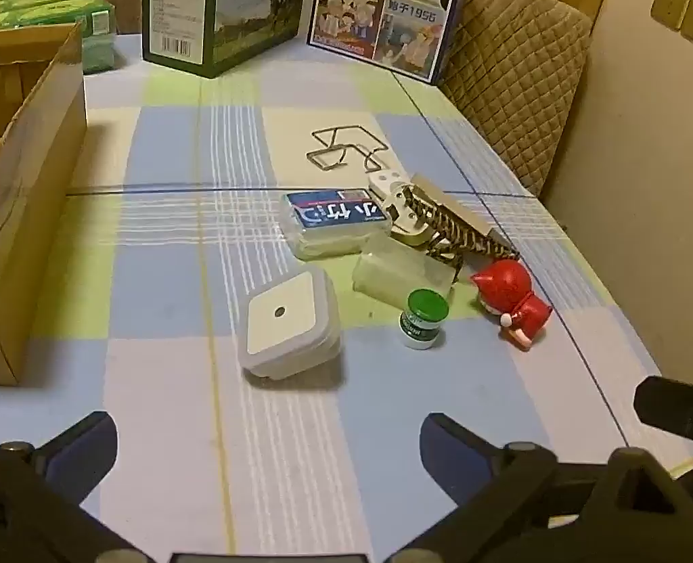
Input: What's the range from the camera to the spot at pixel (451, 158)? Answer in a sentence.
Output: The z-distance from the camera to the spot at pixel (451, 158) is 595 millimetres.
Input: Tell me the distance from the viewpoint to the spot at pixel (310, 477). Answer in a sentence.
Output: From where the picture was taken, the spot at pixel (310, 477) is about 277 millimetres away.
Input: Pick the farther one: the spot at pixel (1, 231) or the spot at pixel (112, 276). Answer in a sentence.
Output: Given the spot at pixel (1, 231) and the spot at pixel (112, 276), the farther one from the lens is the spot at pixel (112, 276).
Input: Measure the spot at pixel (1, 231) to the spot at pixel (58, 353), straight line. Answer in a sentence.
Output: Taking depth into account, the spot at pixel (1, 231) and the spot at pixel (58, 353) are 96 millimetres apart.
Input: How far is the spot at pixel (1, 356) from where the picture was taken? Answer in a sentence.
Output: Seen from the camera, the spot at pixel (1, 356) lies at a depth of 241 millimetres.
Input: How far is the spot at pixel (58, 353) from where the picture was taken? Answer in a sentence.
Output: In this image, the depth of the spot at pixel (58, 353) is roughly 292 millimetres.
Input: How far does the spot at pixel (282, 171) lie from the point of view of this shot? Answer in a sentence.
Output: From the lens, the spot at pixel (282, 171) is about 497 millimetres away.
